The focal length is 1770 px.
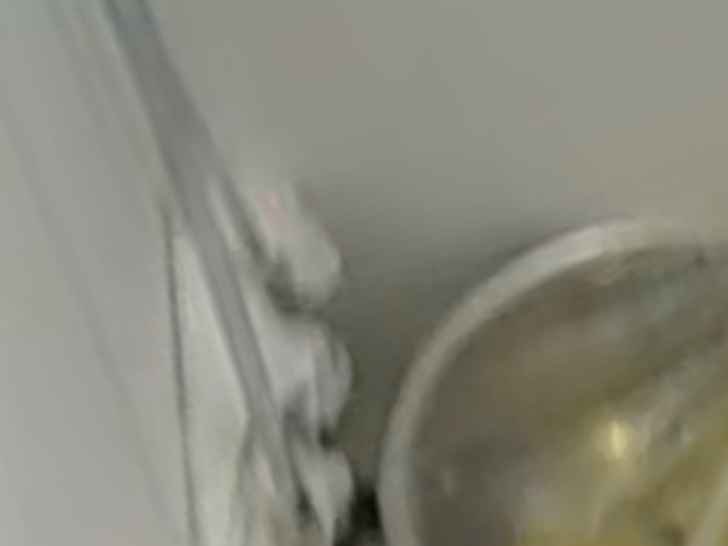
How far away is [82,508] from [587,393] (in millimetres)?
204

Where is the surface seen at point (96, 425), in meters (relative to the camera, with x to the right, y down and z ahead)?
(-0.081, 0.047, 0.567)

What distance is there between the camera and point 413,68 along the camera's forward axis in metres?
0.731

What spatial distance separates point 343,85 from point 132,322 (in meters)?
0.156

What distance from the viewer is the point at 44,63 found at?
54.7 cm

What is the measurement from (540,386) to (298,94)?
0.492 ft

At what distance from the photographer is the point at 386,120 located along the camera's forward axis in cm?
72.7

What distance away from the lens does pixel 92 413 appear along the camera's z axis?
0.568 m

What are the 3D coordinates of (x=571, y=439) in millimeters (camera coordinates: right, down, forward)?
(79, 64, 681)

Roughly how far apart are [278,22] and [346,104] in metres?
0.041

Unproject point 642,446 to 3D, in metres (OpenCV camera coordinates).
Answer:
(0.108, 0.068, 0.682)

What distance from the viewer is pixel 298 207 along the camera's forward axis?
689mm

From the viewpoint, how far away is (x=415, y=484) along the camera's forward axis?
0.646m

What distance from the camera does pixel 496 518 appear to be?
0.654 m

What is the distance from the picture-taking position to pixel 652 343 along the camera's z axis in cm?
66.7

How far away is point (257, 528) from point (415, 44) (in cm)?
21.4

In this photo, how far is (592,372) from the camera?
667 millimetres
